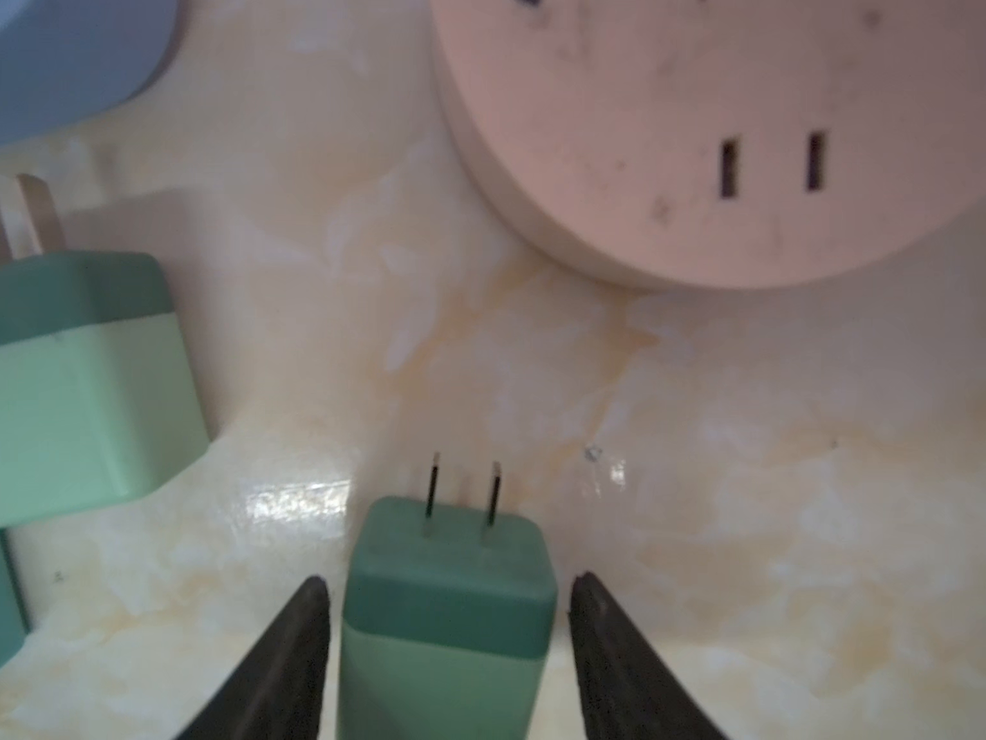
In this photo, the way the pink round socket located at 710,126 must go, left or right, to reach the green plug located at 452,585 is left.
The vertical direction in the image that takes the gripper away from the pink round socket located at 710,126 is down.
best vertical move in the frame to get closer to the green plug located at 452,585: up
